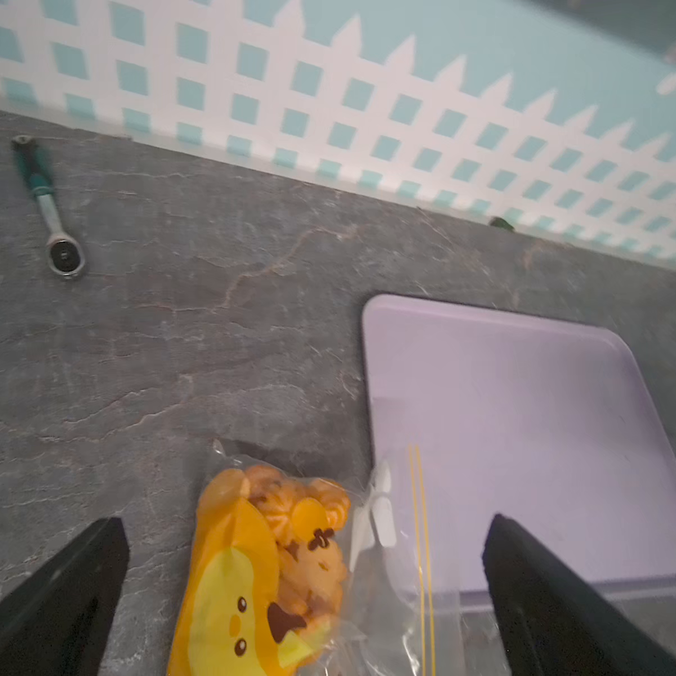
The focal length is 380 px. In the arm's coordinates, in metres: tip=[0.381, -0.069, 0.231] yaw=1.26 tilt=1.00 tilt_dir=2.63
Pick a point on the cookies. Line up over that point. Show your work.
Cookies: pixel (304, 508)
Going straight down, the gripper lands at: (219, 547)
Gap right in the image ≈ 0.059 m
Gap up in the image ≈ 0.023 m
Image right, in the arm's axes = (cos(yaw), sin(yaw)) = (cos(1.26), sin(1.26)) = (0.306, 0.952)
Image up, in the arm's axes = (-sin(yaw), cos(yaw)) = (-0.952, 0.306)
Move = gap right * image right + gap up * image up = 0.059 * (0.306, 0.952) + 0.023 * (-0.952, 0.306) = (-0.004, 0.063) m
New position = tip + move = (0.381, -0.069) + (-0.004, 0.063) = (0.377, -0.006) m
Distance to move = sqrt((-0.004)^2 + 0.063^2) = 0.063 m
Lined up before the move (within 0.02 m)? 0.063 >= 0.02, so no
